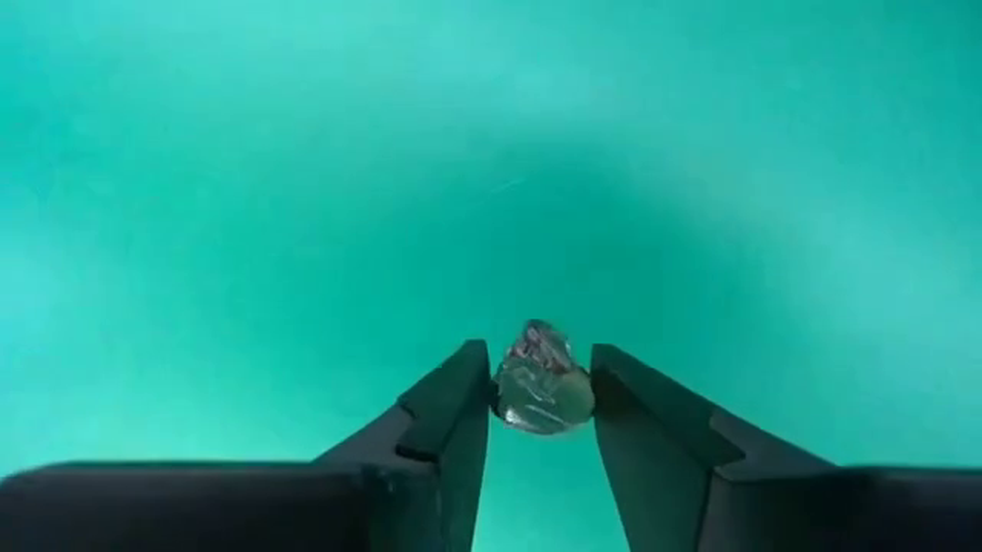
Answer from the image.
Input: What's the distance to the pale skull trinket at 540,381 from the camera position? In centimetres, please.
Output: 9.1 centimetres.
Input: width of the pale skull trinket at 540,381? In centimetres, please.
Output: 1.9 centimetres.
